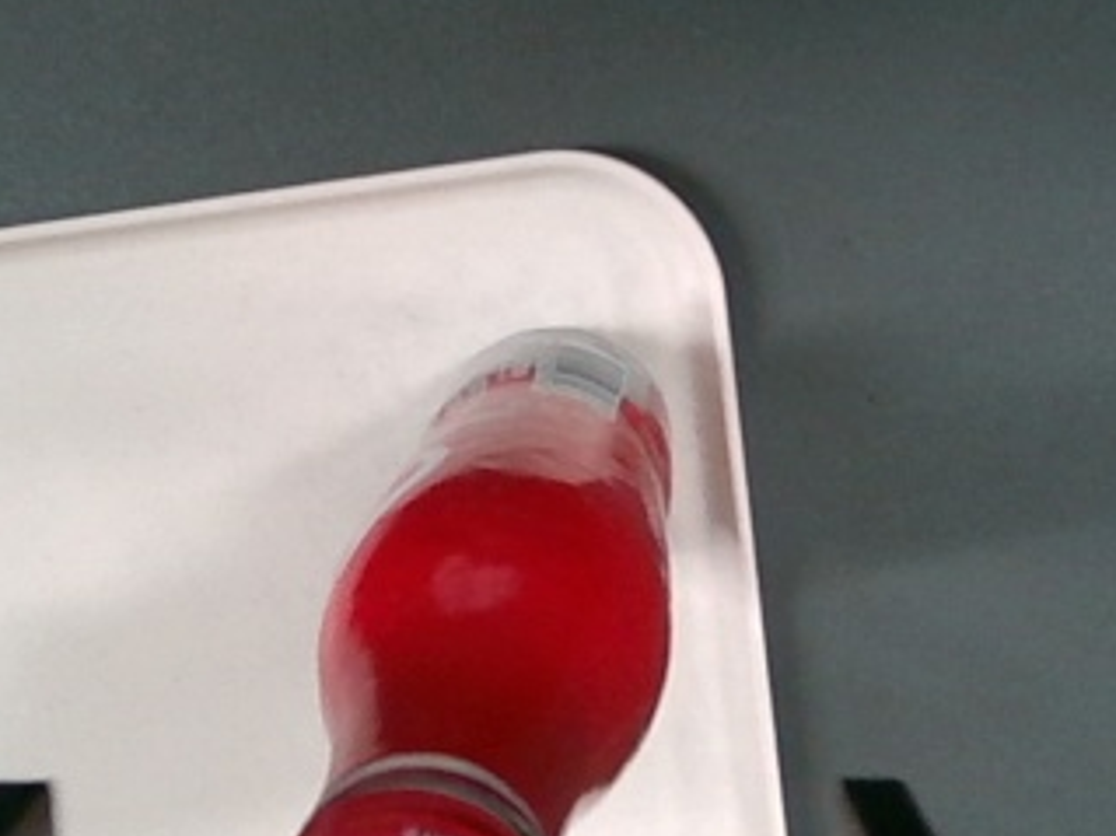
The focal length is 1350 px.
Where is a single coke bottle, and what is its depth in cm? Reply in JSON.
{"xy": [477, 715], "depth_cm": 16.6}
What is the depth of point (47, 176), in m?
0.295
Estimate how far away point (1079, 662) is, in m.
0.299
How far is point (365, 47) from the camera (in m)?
0.284
